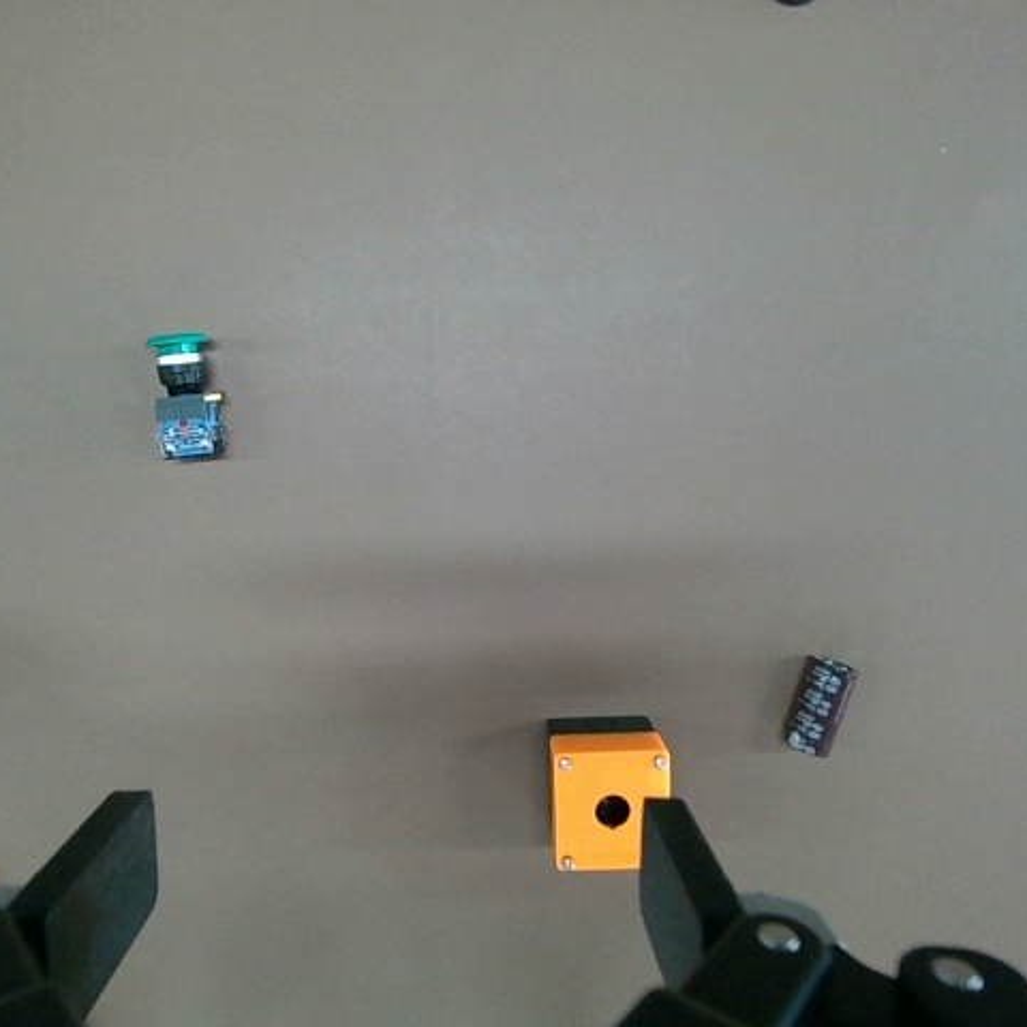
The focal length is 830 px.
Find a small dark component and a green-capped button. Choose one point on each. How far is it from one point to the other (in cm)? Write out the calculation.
Small dark component: at (820, 704), depth ≈ 54.6 cm
Green-capped button: at (182, 396), depth ≈ 52.5 cm
Gap across the image ≈ 46.1 cm
Depth gap = 54.6 − 52.5 = 2.1 cm
Distance = √(gap across the image² + depth gap²) = √(46.1² + 2.1²) = 46.1 cm
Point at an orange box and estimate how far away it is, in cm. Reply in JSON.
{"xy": [608, 801], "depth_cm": 52.9}
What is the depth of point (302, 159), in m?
0.531
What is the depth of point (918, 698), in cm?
56.7
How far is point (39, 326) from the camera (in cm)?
55.0
